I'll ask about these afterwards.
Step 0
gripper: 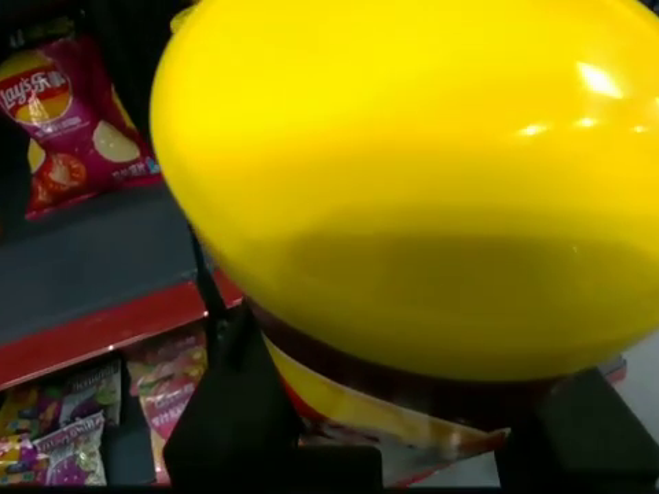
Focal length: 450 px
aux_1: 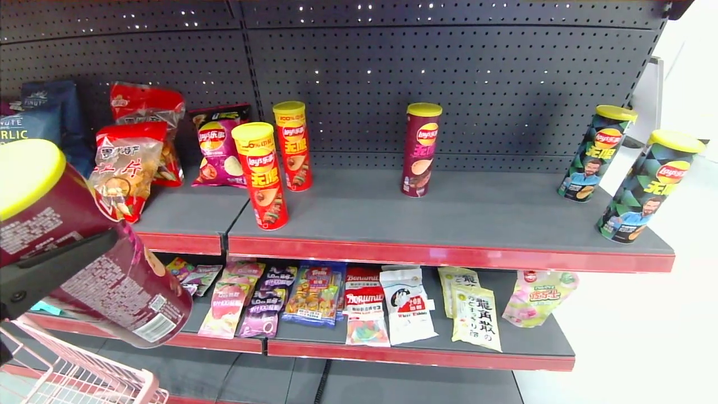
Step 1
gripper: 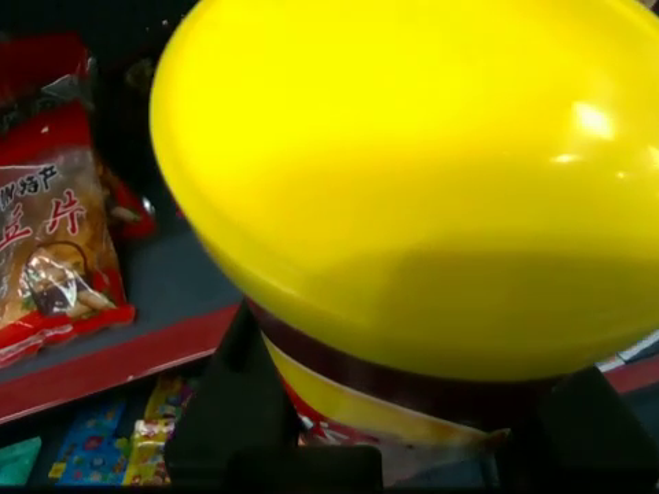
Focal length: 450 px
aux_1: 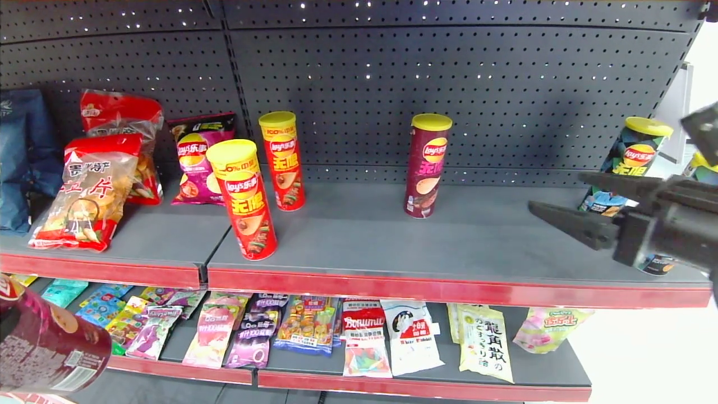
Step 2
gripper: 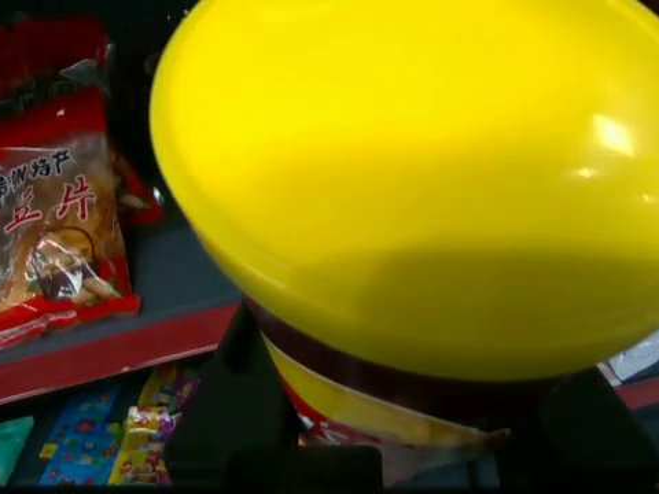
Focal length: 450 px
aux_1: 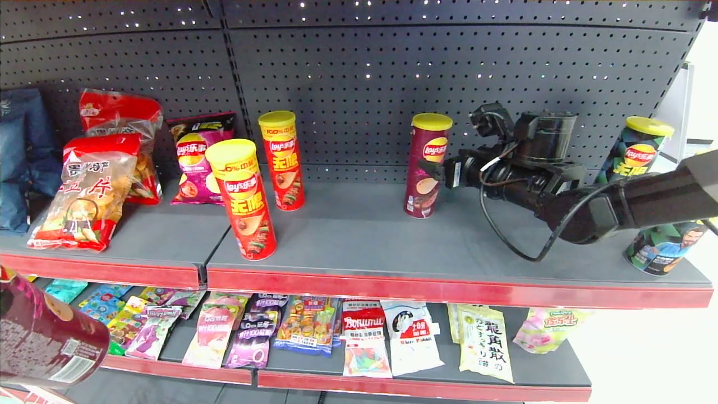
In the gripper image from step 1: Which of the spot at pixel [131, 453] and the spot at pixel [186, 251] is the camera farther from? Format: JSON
{"value": "spot at pixel [131, 453]"}
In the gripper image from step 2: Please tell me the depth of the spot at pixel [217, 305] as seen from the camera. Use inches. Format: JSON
{"value_in": 16.8}
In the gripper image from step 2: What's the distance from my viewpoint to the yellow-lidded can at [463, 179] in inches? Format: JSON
{"value_in": 2.1}
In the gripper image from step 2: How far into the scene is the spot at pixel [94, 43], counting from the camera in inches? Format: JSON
{"value_in": 21.7}
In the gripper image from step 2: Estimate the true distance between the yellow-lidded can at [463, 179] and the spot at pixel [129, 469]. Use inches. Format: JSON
{"value_in": 34.3}
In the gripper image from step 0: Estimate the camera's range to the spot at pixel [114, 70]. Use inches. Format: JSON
{"value_in": 23.2}
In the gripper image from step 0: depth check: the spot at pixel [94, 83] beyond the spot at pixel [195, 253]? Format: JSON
{"value": true}
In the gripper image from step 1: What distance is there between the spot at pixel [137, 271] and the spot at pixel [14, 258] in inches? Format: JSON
{"value_in": 4.6}
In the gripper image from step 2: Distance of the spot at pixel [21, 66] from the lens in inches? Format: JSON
{"value_in": 21.7}
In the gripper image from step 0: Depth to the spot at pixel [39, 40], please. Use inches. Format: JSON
{"value_in": 20.0}
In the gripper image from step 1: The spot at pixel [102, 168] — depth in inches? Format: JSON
{"value_in": 22.4}
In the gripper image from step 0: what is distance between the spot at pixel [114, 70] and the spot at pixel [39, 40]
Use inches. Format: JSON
{"value_in": 3.6}
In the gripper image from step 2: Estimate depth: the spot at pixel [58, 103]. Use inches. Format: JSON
{"value_in": 20.8}
